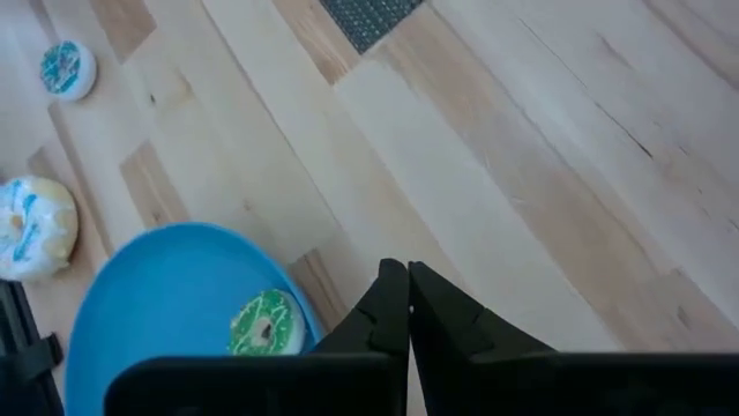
Looking at this photo, what's the depth of pixel column 500, row 257?
A: 20 centimeters B: 13 centimeters
A
Looking at this photo, what's the depth of pixel column 497, row 265?
A: 14 centimeters B: 20 centimeters C: 29 centimeters
B
Looking at this photo, what's the depth of pixel column 509, row 197?
A: 14 centimeters B: 20 centimeters
B
